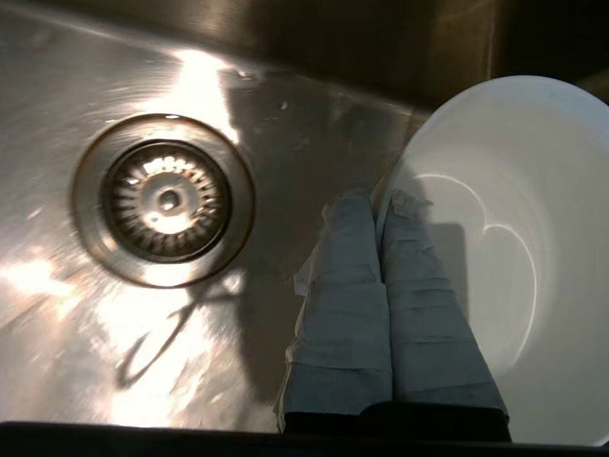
Edge to edge, how wide is the drain strainer located at <163, 188>? -> 118 mm
Estimate depth: the drain strainer located at <163, 188>. -> 277 mm
